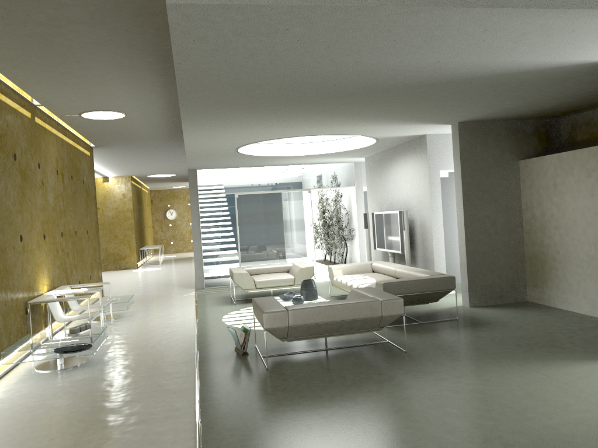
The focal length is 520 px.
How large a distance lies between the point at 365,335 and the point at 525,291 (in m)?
2.97

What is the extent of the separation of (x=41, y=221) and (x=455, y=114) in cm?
587

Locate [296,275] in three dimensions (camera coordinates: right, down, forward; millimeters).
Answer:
(-37, 933, 9351)

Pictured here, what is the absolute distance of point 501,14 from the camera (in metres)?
3.31

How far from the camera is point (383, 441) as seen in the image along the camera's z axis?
3357 millimetres

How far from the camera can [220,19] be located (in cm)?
309

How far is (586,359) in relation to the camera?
15.7ft

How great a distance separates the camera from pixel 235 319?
25.7 feet

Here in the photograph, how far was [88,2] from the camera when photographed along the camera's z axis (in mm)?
4096

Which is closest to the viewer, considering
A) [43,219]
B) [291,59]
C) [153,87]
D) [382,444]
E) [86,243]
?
[382,444]

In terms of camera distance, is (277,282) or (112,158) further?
(112,158)

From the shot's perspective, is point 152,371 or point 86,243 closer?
point 152,371

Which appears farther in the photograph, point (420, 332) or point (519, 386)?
point (420, 332)

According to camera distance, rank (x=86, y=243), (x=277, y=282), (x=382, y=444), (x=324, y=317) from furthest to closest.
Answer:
(x=86, y=243)
(x=277, y=282)
(x=324, y=317)
(x=382, y=444)

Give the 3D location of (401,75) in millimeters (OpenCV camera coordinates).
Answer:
(923, -1338, 4663)

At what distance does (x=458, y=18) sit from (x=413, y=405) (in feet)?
9.12

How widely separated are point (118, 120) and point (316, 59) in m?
5.67

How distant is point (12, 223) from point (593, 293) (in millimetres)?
7081

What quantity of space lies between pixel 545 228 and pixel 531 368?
10.5 feet

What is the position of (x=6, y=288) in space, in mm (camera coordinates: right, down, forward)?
(-3252, 718, 5763)

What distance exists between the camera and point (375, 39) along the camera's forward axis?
143 inches

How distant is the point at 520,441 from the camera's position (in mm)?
3232

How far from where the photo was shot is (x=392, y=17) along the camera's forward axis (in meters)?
3.23
